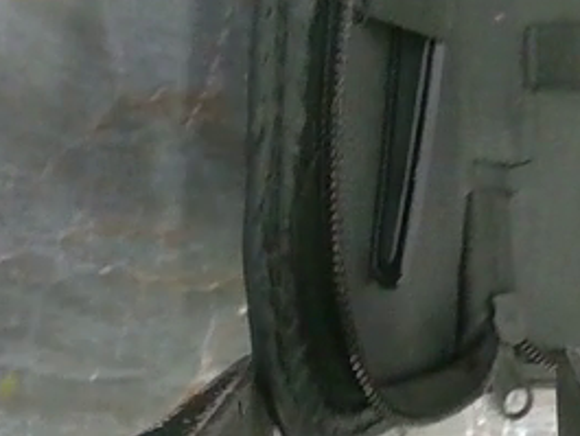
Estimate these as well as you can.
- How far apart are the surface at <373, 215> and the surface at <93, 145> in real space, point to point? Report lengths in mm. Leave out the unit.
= 54
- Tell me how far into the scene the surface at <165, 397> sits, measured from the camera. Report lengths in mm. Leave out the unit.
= 175
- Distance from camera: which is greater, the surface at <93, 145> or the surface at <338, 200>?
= surface at <93, 145>
